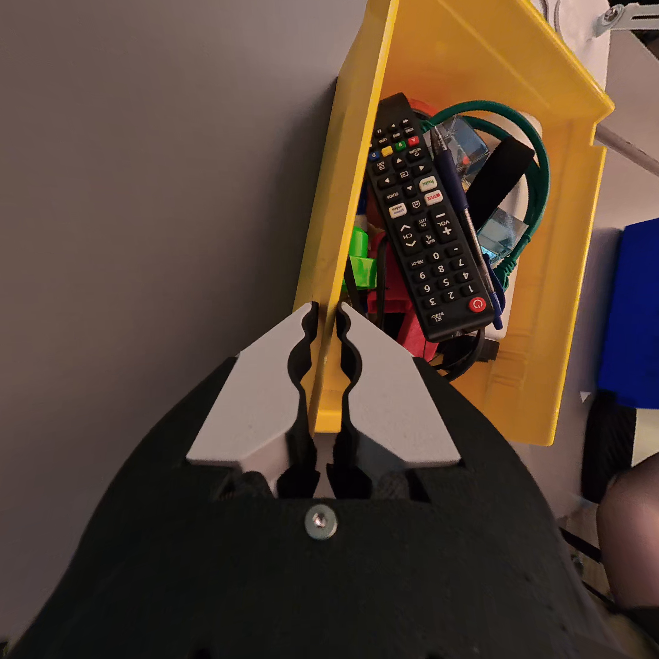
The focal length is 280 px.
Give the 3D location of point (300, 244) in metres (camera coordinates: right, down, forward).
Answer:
(-0.024, -0.069, 0.225)

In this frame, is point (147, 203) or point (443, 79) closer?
point (147, 203)

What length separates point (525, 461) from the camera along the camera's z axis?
0.385 m

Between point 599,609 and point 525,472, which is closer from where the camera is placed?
point 525,472

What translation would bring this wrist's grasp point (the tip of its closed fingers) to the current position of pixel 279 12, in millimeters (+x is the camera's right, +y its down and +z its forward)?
(-37, -221, 53)

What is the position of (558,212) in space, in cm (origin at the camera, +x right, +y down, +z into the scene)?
(19.3, -9.8, 23.3)

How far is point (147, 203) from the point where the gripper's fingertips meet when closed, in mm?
138

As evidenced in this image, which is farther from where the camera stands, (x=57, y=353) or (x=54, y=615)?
(x=57, y=353)

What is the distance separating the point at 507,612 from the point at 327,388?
19.3 cm

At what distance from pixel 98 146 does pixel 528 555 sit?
25.9cm

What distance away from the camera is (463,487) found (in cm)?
5.9

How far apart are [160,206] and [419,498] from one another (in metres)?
0.215

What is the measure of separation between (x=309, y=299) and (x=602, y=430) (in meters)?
0.545

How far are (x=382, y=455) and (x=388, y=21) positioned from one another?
0.191m

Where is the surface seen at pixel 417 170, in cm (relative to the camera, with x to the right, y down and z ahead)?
(5.5, -9.9, 17.3)

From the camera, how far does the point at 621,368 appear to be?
1.360ft

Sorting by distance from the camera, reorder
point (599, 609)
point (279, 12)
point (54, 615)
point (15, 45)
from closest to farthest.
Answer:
point (54, 615), point (15, 45), point (279, 12), point (599, 609)

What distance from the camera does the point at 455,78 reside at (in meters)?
0.207

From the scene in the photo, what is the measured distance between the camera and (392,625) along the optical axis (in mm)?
39

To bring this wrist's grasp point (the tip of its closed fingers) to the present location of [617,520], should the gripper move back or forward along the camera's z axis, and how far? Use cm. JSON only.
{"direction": "forward", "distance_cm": 26.8}

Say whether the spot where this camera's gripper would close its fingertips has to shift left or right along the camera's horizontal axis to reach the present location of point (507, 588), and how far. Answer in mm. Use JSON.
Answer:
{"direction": "right", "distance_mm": 28}

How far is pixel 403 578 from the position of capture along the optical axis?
0.143 feet

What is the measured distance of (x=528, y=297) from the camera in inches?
9.57

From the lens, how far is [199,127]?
189 millimetres

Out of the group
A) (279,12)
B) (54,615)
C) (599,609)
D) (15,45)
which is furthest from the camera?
(599,609)

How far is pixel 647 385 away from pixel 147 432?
611 millimetres

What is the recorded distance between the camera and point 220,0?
0.189 metres
